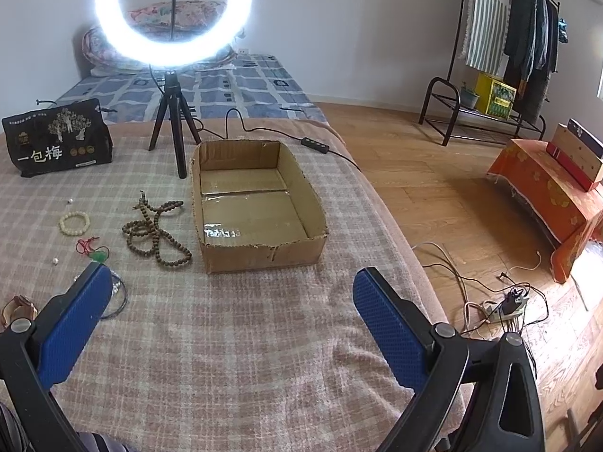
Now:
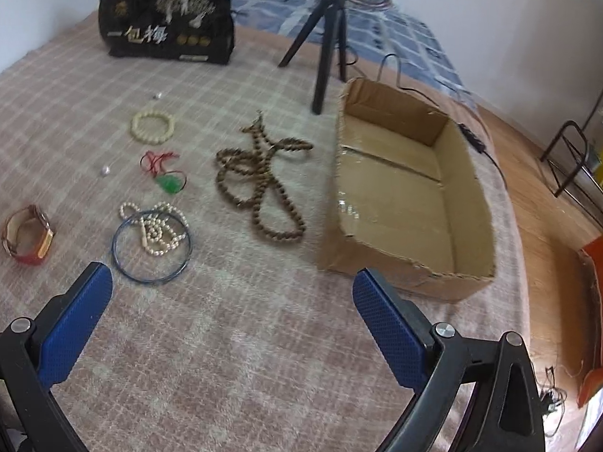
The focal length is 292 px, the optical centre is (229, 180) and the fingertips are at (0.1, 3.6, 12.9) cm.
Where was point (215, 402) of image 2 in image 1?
[175, 370]
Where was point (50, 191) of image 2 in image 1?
[22, 286]
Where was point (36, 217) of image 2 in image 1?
[21, 304]
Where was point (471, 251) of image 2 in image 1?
[315, 225]
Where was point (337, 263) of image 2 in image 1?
[212, 266]
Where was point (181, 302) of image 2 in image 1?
[132, 320]
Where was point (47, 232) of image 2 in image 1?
[33, 309]
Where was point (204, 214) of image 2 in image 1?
[126, 267]
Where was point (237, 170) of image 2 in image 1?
[138, 234]
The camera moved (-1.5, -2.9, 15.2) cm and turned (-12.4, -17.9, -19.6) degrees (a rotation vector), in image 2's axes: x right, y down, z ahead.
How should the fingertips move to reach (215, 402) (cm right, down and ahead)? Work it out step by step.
Same point in image 1: (175, 370)
Lens distortion: too large to triangulate
Estimated depth ≈ 16.2 cm
Right of the camera ≈ -1.0 cm
Down from the camera ≈ 15.7 cm
Offset = (right, down, depth) - fingertips = (-1.0, 15.7, 16.2) - (0.1, 3.6, 12.9) = (-1.1, 12.1, 3.3) cm
If I closed now, would that point be between the fingertips? no
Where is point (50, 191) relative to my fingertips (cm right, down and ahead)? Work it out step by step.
Same point in image 1: (22, 286)
Lens distortion: too large to triangulate
Estimated depth ≈ 27.0 cm
Right of the camera ≈ -19.2 cm
Down from the camera ≈ 1.2 cm
Offset = (right, down, depth) - fingertips = (-19.2, 1.2, 27.0) - (0.1, 3.6, 12.9) = (-19.3, -2.4, 14.1) cm
If I closed now, would that point be between the fingertips? no
